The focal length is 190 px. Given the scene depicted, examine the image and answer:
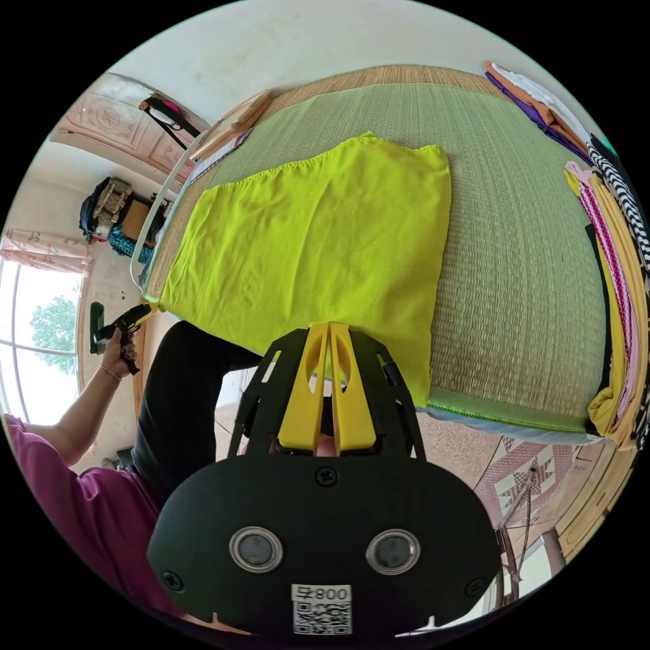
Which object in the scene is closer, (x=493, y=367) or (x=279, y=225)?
(x=493, y=367)

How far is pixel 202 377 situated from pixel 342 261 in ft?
1.639

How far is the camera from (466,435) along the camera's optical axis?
0.674 m

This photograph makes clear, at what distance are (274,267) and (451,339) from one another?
28.1 cm

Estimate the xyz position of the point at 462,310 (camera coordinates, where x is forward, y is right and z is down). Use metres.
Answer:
(0.194, 0.160, -0.025)

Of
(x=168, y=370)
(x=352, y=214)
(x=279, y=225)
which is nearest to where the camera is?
(x=352, y=214)

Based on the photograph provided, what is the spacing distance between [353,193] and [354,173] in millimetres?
44

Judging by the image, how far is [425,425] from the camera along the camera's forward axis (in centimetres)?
76.1

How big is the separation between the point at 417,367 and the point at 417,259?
0.409 feet

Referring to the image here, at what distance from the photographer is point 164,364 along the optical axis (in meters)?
0.407

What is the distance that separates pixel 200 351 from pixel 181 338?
67 millimetres

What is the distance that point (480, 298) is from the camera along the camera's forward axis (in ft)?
0.611

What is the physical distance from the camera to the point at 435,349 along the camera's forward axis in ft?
0.657

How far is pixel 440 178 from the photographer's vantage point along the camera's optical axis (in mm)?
204

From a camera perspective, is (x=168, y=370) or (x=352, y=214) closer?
(x=352, y=214)

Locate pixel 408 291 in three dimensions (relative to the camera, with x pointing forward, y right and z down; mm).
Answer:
(200, 89, -44)

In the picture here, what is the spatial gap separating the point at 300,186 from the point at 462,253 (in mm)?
329

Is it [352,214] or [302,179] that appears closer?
[352,214]

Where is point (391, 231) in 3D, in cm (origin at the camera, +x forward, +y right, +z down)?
(21.6, 8.0, -12.7)

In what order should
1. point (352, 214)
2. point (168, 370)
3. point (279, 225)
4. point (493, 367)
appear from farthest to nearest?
point (168, 370) → point (279, 225) → point (352, 214) → point (493, 367)

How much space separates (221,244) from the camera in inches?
15.03

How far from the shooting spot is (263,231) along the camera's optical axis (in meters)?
0.334

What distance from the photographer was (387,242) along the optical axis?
21.5cm
